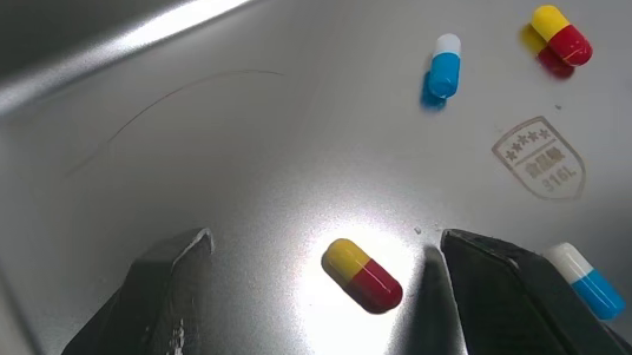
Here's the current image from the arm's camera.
To have a horizontal scan of the image reach the red-yellow capsule at (366,282) before the blue-white capsule at (588,283), should it begin at the right or left edge? Answer in JSON.
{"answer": "left"}
Which direction, left or right from the camera's perspective, does the red-yellow capsule at (366,282) travel if someone pushes it directly toward the blue-white capsule at (588,283)? Answer in JSON.
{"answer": "right"}
